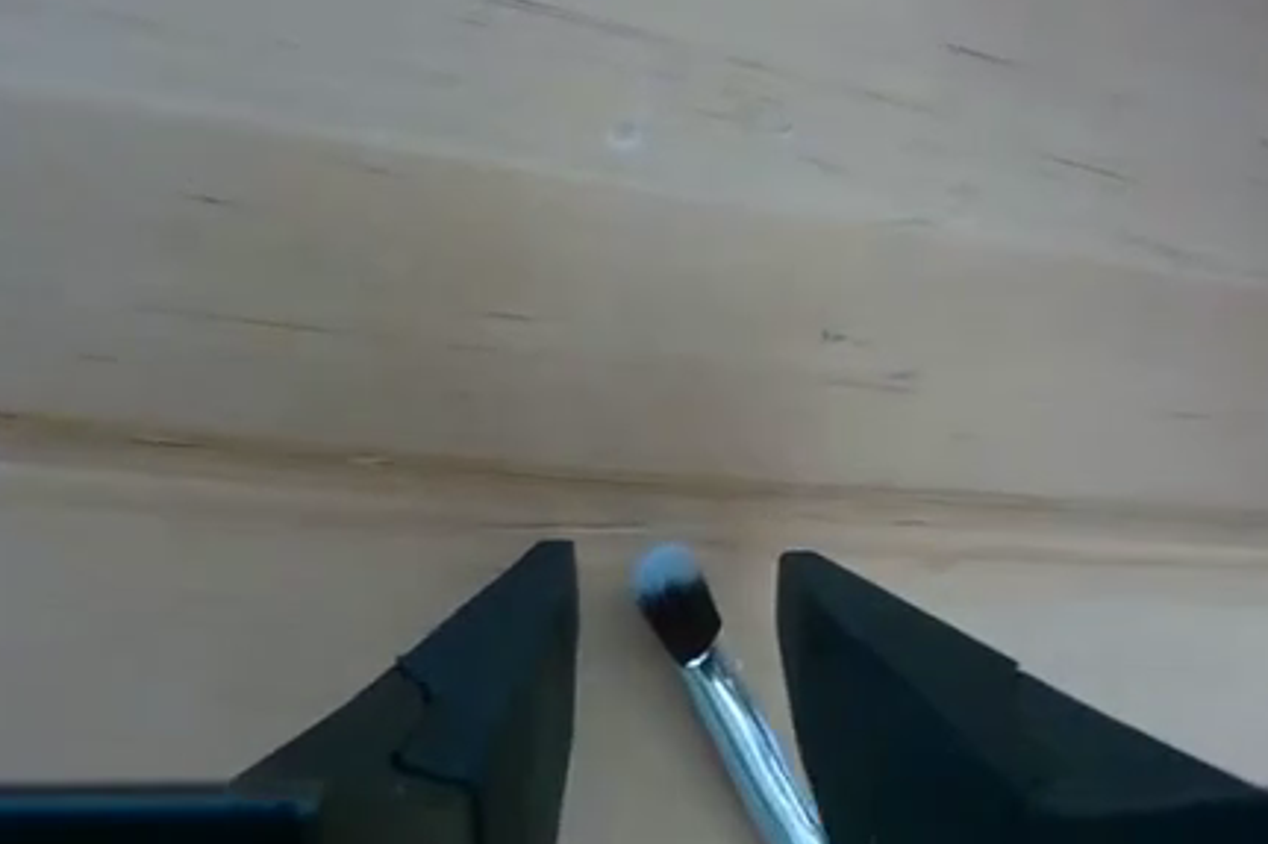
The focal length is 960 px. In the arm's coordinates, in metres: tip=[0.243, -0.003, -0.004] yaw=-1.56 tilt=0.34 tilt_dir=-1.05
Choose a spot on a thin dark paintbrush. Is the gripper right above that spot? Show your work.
Thin dark paintbrush: at (716, 721)
Going straight down, the gripper lands at: (679, 587)
Gap right in the picture ~ 0.003 m
Gap up in the picture ~ -0.015 m
Picture right, in the arm's axes = (cos(yaw), sin(yaw)) = (cos(-1.56), sin(-1.56)) = (0.011, -1.000)
Picture up, in the arm's axes = (-sin(yaw), cos(yaw)) = (1.000, 0.011)
Move = gap right * picture right + gap up * picture up = 0.003 * (0.011, -1.000) + (-0.015) * (1.000, 0.011) = (-0.015, -0.003) m
New position = tip + move = (0.243, -0.003) + (-0.015, -0.003) = (0.228, -0.006) m
Length of the move = sqrt((-0.015)**2 + (-0.003)**2) = 0.015 m
Lined up (within 0.02 m)? 0.015 < 0.02, so yes
